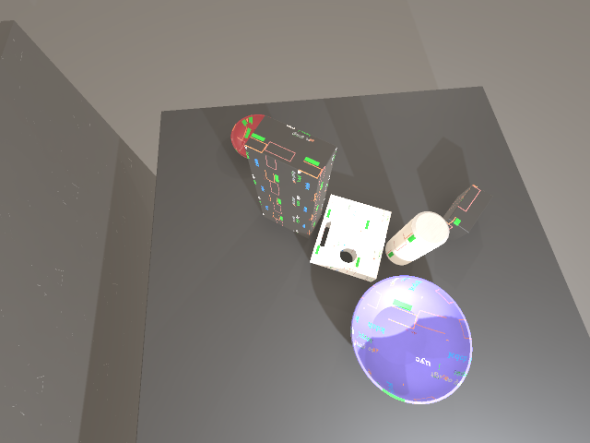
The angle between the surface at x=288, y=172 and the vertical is 0 degrees.
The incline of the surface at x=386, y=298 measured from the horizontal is 33 degrees.
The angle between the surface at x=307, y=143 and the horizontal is 0 degrees.
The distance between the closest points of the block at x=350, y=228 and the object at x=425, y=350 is 1 cm.
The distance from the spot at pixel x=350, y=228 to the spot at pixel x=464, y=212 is 20 cm.
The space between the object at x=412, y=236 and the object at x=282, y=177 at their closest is 13 cm.
